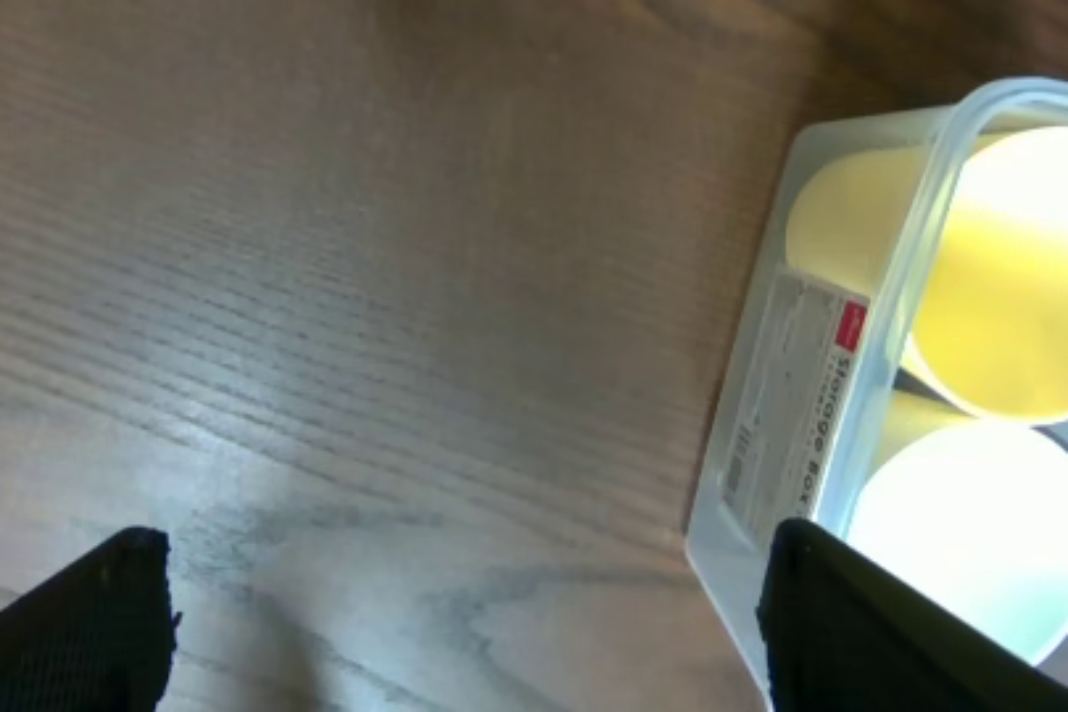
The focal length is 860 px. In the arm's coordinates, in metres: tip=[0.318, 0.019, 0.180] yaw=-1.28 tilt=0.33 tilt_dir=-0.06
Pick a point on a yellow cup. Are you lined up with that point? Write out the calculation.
Yellow cup: pixel (1056, 294)
Spot straight below the gripper: (378, 281)
Error right in the image ≈ 0.183 m
Error up in the image ≈ 0.007 m
Image right, in the arm's axes = (cos(yaw), sin(yaw)) = (cos(-1.28), sin(-1.28)) = (0.287, -0.958)
Image up, in the arm's axes = (-sin(yaw), cos(yaw)) = (0.958, 0.287)
Move = error right · image right + error up · image up = 0.183 · (0.287, -0.958) + 0.007 · (0.958, 0.287) = (0.059, -0.173) m
Target = tip + move = (0.318, 0.019) + (0.059, -0.173) = (0.377, -0.154) m
Distance to move = √(0.059² + (-0.173)²) = 0.183 m
Lined up (within 0.02 m)? 0.183 ≥ 0.02, so no
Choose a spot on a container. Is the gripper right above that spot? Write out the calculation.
Container: pixel (821, 333)
Spot straight below the gripper: (378, 281)
Error right in the image ≈ 0.118 m
Error up in the image ≈ -0.004 m
Image right, in the arm's axes = (cos(yaw), sin(yaw)) = (cos(-1.28), sin(-1.28)) = (0.287, -0.958)
Image up, in the arm's axes = (-sin(yaw), cos(yaw)) = (0.958, 0.287)
Move = error right · image right + error up · image up = 0.118 · (0.287, -0.958) + (-0.004) · (0.958, 0.287) = (0.030, -0.114) m
Target = tip + move = (0.318, 0.019) + (0.030, -0.114) = (0.348, -0.095) m
Distance to move = √(0.030² + (-0.114)²) = 0.118 m
Lined up (within 0.02 m)? 0.118 ≥ 0.02, so no
